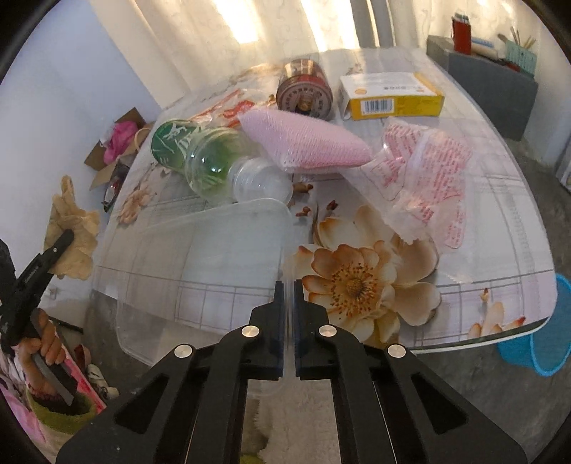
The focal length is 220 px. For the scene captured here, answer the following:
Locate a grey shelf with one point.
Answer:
(493, 75)

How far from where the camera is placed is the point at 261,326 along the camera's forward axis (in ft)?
0.274

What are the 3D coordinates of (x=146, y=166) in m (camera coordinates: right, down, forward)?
(-0.269, -0.125, 0.332)

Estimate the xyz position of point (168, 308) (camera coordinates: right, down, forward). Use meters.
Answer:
(-0.117, 0.072, 0.180)

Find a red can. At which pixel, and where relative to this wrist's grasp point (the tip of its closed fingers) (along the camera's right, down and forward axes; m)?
(305, 89), offset (0.014, -0.184, 0.063)

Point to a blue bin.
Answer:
(542, 339)

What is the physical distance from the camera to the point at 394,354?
0.062 m

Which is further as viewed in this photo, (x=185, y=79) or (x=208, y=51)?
(x=185, y=79)

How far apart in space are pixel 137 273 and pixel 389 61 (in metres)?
0.504

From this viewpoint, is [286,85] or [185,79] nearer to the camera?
[286,85]

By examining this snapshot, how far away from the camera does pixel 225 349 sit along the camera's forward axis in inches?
2.59

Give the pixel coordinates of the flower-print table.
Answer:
(500, 221)

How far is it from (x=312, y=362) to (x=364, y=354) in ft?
0.060

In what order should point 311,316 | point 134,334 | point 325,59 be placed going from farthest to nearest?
point 325,59, point 134,334, point 311,316

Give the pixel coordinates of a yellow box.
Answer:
(389, 95)

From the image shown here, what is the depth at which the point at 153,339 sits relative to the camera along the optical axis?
0.557 feet

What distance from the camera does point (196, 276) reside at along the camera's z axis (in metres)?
0.186

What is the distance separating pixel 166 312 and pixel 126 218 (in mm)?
197

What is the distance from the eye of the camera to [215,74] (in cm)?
86.3

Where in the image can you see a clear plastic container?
(214, 257)

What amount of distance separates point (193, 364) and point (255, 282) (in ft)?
0.348

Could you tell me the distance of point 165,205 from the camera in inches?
9.88

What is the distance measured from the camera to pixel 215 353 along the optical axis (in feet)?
0.210
